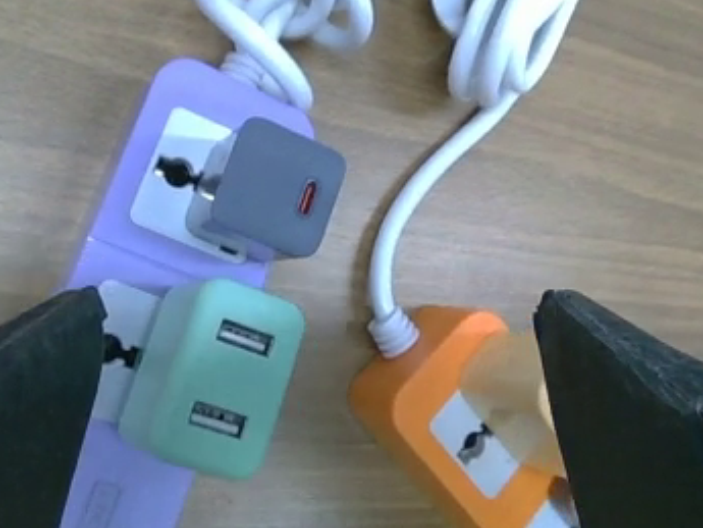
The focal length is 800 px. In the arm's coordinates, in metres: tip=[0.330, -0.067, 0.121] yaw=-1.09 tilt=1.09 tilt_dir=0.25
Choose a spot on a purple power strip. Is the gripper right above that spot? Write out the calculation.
Purple power strip: at (127, 496)
Spot straight below the gripper: (277, 308)
Error right in the picture ≈ -0.024 m
Error up in the picture ≈ -0.046 m
Picture right, in the arm's axes = (cos(yaw), sin(yaw)) = (cos(-1.09), sin(-1.09)) = (0.462, -0.887)
Picture up, in the arm's axes = (-sin(yaw), cos(yaw)) = (0.887, 0.462)
Move = error right × picture right + error up × picture up = -0.024 × (0.462, -0.887) + (-0.046) × (0.887, 0.462) = (-0.052, 0.000) m
Goal = tip + move = (0.330, -0.067) + (-0.052, 0.000) = (0.278, -0.067) m
Distance to move = √((-0.052)² + 0.000²) = 0.052 m
Lined up (within 0.02 m)? 0.052 ≥ 0.02, so no
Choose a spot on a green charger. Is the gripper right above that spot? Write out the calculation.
Green charger: at (204, 404)
Spot straight below the gripper: (277, 308)
Error right in the picture ≈ -0.015 m
Error up in the picture ≈ -0.020 m
Picture right, in the arm's axes = (cos(yaw), sin(yaw)) = (cos(-1.09), sin(-1.09)) = (0.462, -0.887)
Picture up, in the arm's axes = (-sin(yaw), cos(yaw)) = (0.887, 0.462)
Move = error right × picture right + error up × picture up = -0.015 × (0.462, -0.887) + (-0.020) × (0.887, 0.462) = (-0.025, 0.004) m
Goal = tip + move = (0.330, -0.067) + (-0.025, 0.004) = (0.305, -0.063) m
Distance to move = √((-0.025)² + 0.004²) = 0.025 m
Lined up (within 0.02 m)? 0.025 ≥ 0.02, so no
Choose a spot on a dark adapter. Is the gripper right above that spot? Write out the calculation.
Dark adapter: at (267, 186)
Spot straight below the gripper: (277, 308)
Error right in the picture ≈ 0.001 m
Error up in the picture ≈ 0.029 m
Picture right, in the arm's axes = (cos(yaw), sin(yaw)) = (cos(-1.09), sin(-1.09)) = (0.462, -0.887)
Picture up, in the arm's axes = (-sin(yaw), cos(yaw)) = (0.887, 0.462)
Move = error right × picture right + error up × picture up = 0.001 × (0.462, -0.887) + 0.029 × (0.887, 0.462) = (0.026, 0.013) m
Goal = tip + move = (0.330, -0.067) + (0.026, 0.013) = (0.356, -0.054) m
Distance to move = √(0.026² + 0.013²) = 0.029 m
Lined up (within 0.02 m)? 0.029 ≥ 0.02, so no
